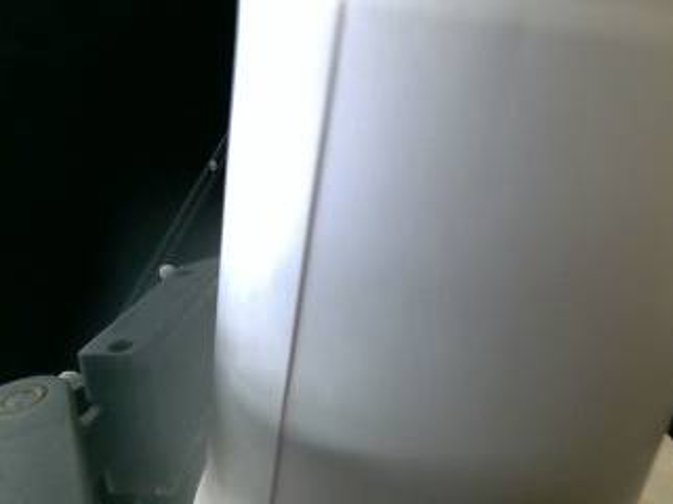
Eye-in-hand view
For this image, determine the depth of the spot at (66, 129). Somewhere near 113.6 cm.
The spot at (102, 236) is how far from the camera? Its depth is about 114.9 cm.
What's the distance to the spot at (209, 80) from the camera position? The depth is 123.8 cm.
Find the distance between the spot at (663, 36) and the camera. Roughly 4.1 cm.
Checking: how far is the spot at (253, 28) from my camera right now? About 4.8 cm from the camera.
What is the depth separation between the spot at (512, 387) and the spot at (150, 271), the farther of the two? I'd say 111.2 cm.
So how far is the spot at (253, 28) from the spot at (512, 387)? Around 4.8 cm.
